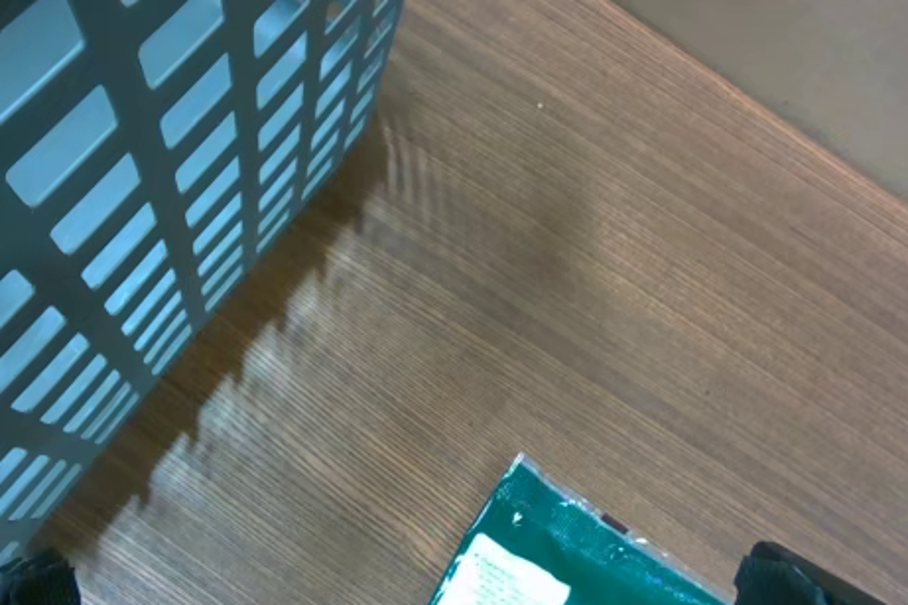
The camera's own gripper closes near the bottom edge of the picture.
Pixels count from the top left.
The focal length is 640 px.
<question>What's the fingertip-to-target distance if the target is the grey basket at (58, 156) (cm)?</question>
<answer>10.9</answer>
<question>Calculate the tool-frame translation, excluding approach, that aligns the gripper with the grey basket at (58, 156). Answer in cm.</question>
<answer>left 7.1 and up 5.2</answer>
